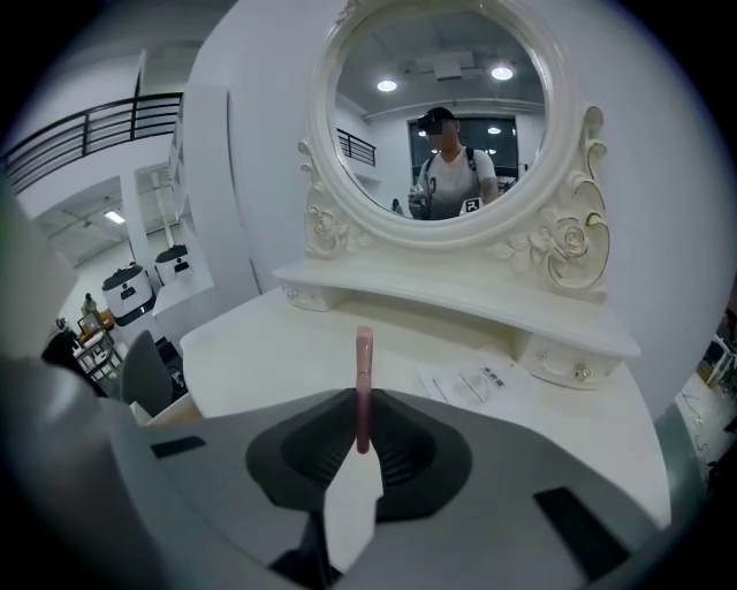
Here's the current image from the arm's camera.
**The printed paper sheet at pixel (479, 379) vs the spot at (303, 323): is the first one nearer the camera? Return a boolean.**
true

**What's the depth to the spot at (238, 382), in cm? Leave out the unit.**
23.2

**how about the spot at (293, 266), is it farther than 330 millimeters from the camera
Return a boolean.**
true

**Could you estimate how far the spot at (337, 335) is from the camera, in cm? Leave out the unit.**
32.7

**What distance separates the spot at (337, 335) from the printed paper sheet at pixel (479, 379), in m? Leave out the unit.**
0.247

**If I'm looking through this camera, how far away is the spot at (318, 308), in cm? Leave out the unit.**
40.8

